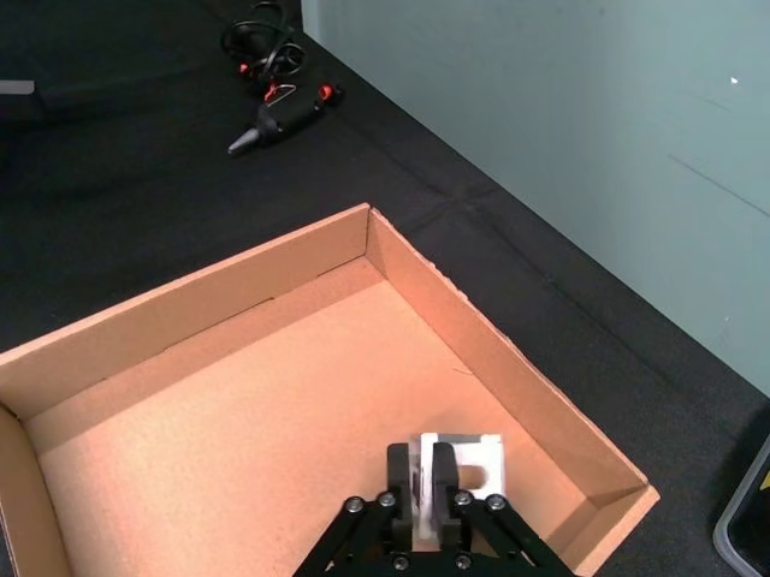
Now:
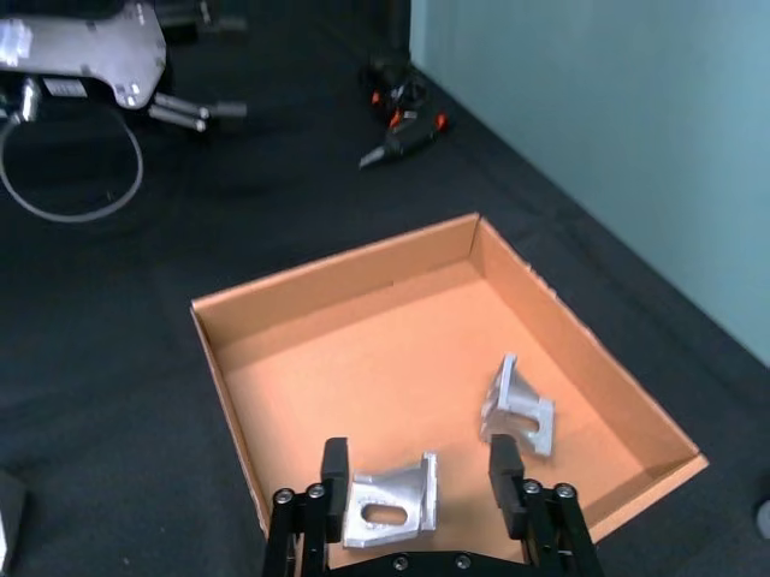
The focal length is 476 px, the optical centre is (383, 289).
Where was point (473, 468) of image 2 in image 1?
hidden
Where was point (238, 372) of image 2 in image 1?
[60, 447]
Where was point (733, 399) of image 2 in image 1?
[672, 391]
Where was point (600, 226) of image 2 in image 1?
[515, 202]
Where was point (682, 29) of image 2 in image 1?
out of view
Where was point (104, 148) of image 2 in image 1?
out of view
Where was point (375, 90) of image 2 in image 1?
[244, 59]
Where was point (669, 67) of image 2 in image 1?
[572, 22]
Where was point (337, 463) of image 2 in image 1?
on the gripper
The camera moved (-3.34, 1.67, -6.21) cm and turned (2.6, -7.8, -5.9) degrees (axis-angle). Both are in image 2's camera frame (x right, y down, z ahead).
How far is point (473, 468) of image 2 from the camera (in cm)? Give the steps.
In image 1: hidden, so can't triangulate
Depth ≈ 25.8 cm
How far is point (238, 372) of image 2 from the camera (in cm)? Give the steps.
In image 1: (60, 447)
Lens distortion: small
Corrected for the turn = (60, 447) rotated by (-2.6, 7.8, 5.9) degrees = (129, 429)
Shift in x = 129 − 238 = -109 px
Pixels from centre = 129 − 383 = -254 px
Depth = (focal length × move right − pixels from centre × move ahead) / shift = (476 × (-3.34) − (-254) × (-6.21)) / (-109) = (-1589.84 − 1577.34) / (-109) = -3167.18 / (-109) = 29.1 cm
